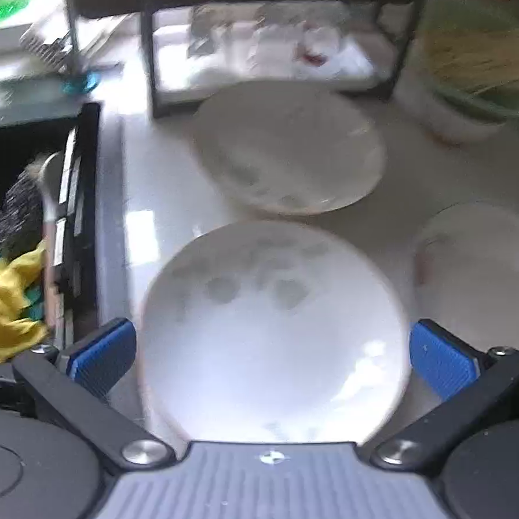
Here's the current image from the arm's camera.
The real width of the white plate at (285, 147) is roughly 180 millimeters.
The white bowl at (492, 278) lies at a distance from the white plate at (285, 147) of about 243 millimeters.
